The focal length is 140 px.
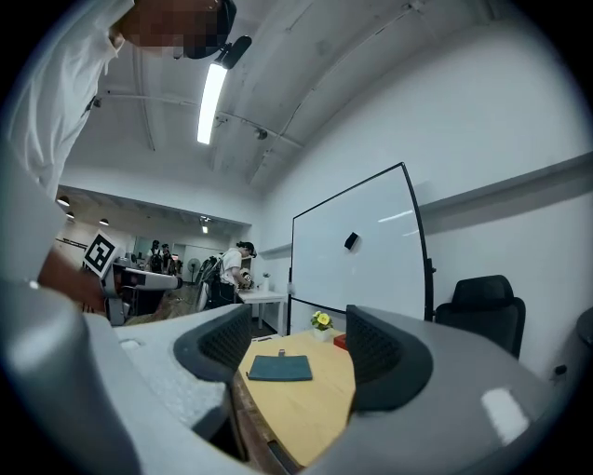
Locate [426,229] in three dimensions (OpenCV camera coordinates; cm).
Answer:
(86.1, -5.4, 73.5)

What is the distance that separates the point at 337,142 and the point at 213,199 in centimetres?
276.8

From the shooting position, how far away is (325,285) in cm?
107.0

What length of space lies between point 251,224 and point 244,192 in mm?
867

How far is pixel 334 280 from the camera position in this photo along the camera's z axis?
3.291 ft

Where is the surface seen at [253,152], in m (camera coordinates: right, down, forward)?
(-0.883, -1.765, 2.590)

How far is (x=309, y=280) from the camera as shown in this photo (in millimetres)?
1239

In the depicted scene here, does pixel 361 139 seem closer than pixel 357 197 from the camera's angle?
No

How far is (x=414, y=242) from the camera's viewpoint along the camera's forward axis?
0.598 m

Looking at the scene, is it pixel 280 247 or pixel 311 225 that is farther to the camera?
pixel 280 247

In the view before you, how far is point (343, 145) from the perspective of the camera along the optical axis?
137.4cm

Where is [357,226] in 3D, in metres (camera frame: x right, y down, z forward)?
(0.418, -0.073, 0.911)

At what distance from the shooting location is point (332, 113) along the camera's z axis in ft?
5.143

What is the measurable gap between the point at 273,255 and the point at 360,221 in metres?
2.087

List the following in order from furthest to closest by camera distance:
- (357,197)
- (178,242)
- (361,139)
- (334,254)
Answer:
1. (178,242)
2. (361,139)
3. (334,254)
4. (357,197)

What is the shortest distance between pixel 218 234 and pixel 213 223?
43.0 cm

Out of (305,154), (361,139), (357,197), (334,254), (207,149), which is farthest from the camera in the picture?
(207,149)

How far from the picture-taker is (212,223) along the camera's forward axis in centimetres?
478.3

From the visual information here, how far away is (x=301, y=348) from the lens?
1.882 feet

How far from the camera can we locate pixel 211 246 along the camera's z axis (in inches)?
182.59

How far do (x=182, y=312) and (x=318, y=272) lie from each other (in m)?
3.351

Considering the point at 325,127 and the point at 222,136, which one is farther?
the point at 222,136

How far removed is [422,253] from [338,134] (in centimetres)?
161.7
